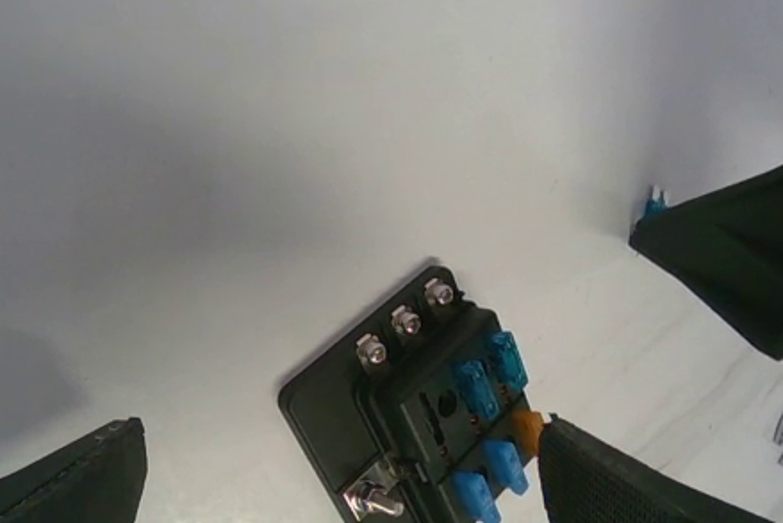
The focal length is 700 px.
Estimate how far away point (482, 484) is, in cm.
20.0
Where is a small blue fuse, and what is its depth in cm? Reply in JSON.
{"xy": [502, 345], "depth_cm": 20.2}
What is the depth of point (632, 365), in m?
0.298
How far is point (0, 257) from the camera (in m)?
0.150
